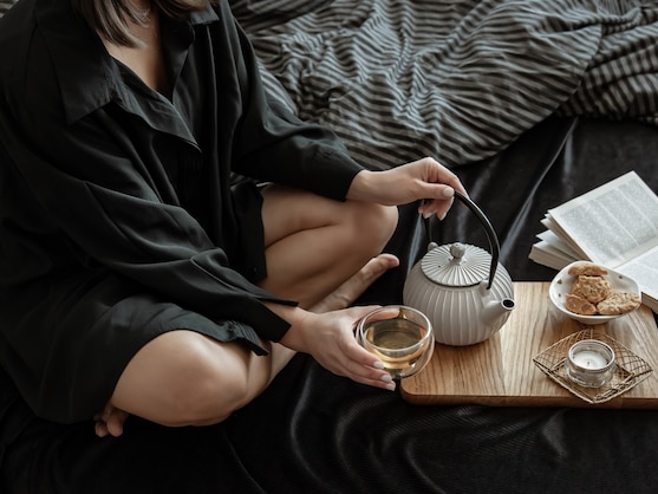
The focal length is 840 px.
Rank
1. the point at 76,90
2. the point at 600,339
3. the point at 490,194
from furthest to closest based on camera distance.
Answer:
the point at 490,194 > the point at 600,339 > the point at 76,90

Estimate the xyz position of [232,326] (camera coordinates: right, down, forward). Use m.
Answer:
(-0.13, 0.10, 1.10)

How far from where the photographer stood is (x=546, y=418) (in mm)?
1139

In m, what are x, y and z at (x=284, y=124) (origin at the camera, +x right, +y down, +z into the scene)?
(-0.07, -0.19, 1.31)

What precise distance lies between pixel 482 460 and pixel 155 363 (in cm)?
44

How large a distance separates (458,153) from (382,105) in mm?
177

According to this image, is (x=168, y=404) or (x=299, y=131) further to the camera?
(x=299, y=131)

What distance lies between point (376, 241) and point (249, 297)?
0.99 ft

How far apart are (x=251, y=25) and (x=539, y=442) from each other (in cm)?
112

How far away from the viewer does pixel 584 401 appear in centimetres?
113

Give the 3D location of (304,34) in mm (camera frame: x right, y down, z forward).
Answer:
(-53, -453, 1794)

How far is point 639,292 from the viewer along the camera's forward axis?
4.11ft

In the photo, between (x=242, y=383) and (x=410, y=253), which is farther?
(x=410, y=253)

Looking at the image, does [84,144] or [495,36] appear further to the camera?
[495,36]

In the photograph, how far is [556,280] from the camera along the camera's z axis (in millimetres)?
1291

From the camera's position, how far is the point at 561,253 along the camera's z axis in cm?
139

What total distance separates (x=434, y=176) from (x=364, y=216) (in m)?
0.14

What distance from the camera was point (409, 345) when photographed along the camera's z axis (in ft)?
3.56

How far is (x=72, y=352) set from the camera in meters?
1.07

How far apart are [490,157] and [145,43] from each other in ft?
2.39

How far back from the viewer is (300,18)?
73.0 inches

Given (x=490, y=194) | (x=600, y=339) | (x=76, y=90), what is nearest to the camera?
(x=76, y=90)

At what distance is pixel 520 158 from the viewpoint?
5.28ft
